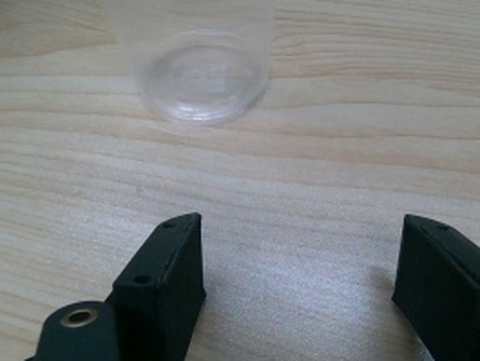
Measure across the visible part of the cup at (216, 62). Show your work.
Physical span ≈ 5.6 cm
Edge pixels: (129, 62), (268, 62)
Span in the image = 268 - 129 = 139 px
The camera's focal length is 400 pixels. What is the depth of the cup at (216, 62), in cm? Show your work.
Depth = focal length * physical span / span in the image = 400 * 5.6 / 139 = 16.1 cm
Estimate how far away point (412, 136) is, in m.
0.14
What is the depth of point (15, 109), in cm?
14.5
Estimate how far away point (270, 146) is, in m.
0.14
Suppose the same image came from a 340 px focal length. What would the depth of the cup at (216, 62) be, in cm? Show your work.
Depth = focal length * physical span / span in the image = 340 * 5.6 / 139 = 13.7 cm
